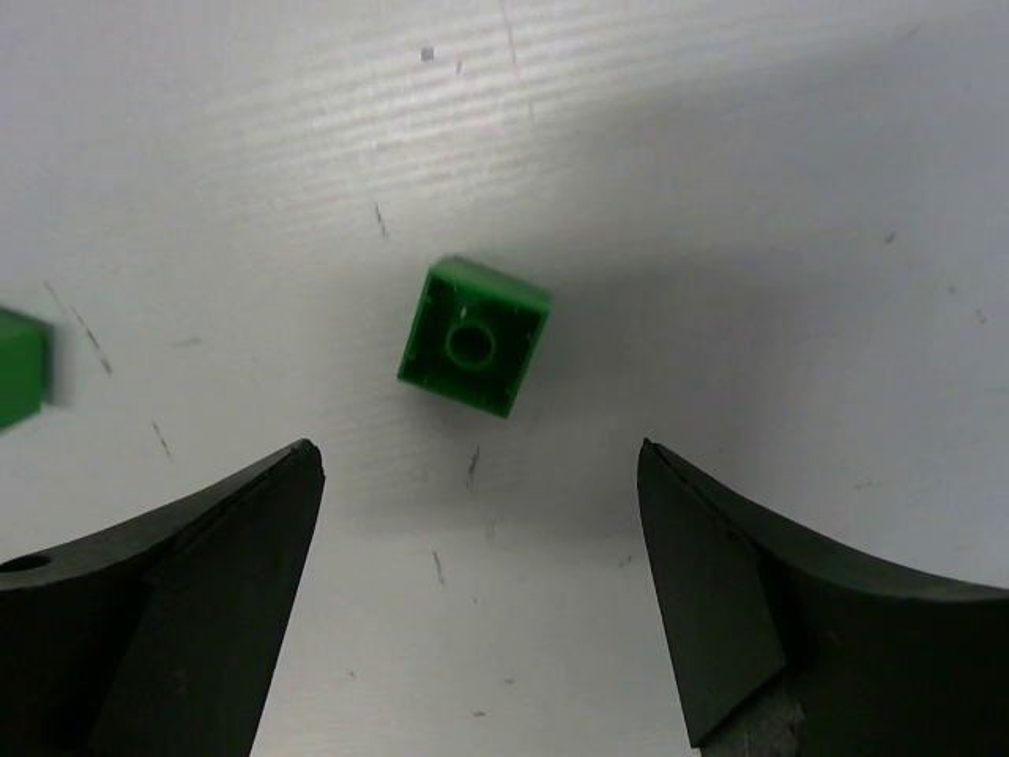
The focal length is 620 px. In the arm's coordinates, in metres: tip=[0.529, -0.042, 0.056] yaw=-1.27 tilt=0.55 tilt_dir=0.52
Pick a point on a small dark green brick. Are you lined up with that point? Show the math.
Small dark green brick: at (473, 336)
Where the gripper would land: (490, 426)
Gap right in the image ≈ -0.005 m
Gap up in the image ≈ 0.024 m
Image right, in the arm's axes = (cos(yaw), sin(yaw)) = (cos(-1.27), sin(-1.27)) = (0.296, -0.955)
Image up, in the arm's axes = (-sin(yaw), cos(yaw)) = (0.955, 0.296)
Move = gap right · image right + gap up · image up = -0.005 · (0.296, -0.955) + 0.024 · (0.955, 0.296) = (0.021, 0.012) m
New position = tip + move = (0.529, -0.042) + (0.021, 0.012) = (0.550, -0.030) m
Length of the move = √(0.021² + 0.012²) = 0.024 m
Lined up (within 0.02 m)? 0.024 ≥ 0.02, so no
